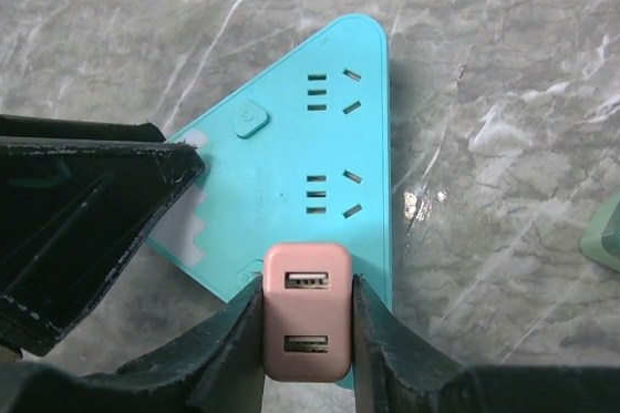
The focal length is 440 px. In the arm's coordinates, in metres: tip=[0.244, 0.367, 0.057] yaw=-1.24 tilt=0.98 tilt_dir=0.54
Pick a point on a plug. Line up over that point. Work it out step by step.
Plug: pixel (308, 326)
Where the gripper would land: (309, 289)
Offset right in the picture ~ 0.006 m
Offset up in the picture ~ -0.010 m
Picture right, in the arm's axes = (cos(yaw), sin(yaw)) = (cos(-1.24), sin(-1.24)) = (0.325, -0.946)
Picture up, in the arm's axes = (-sin(yaw), cos(yaw)) = (0.946, 0.325)
Move = offset right * picture right + offset up * picture up = 0.006 * (0.325, -0.946) + (-0.010) * (0.946, 0.325) = (-0.008, -0.009) m
Target = tip + move = (0.244, 0.367) + (-0.008, -0.009) = (0.236, 0.358) m
Distance to move = sqrt((-0.008)**2 + (-0.009)**2) = 0.012 m
Already lined up (within 0.02 m)? 0.012 < 0.02, so yes
